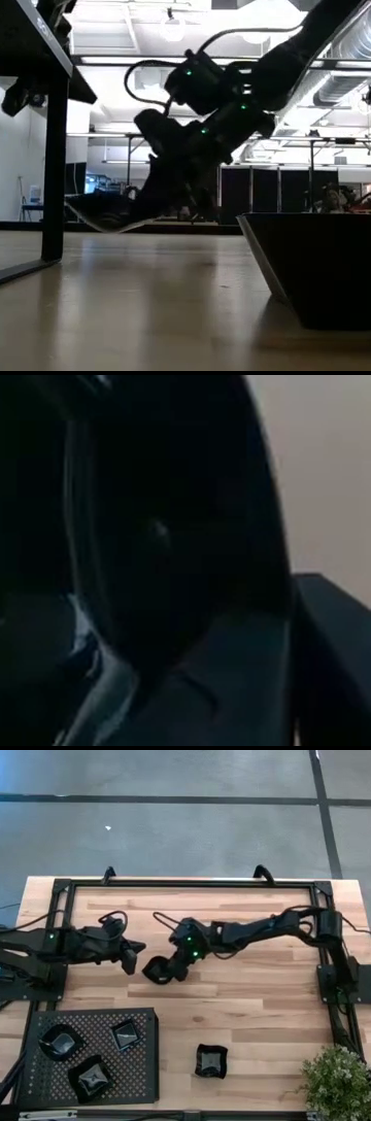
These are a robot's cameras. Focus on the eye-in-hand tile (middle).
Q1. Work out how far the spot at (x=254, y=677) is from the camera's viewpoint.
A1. 7.4 centimetres from the camera.

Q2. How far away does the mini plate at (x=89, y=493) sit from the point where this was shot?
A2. Maybe 13.2 centimetres.

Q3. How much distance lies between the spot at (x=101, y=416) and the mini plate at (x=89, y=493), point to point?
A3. 1.3 centimetres

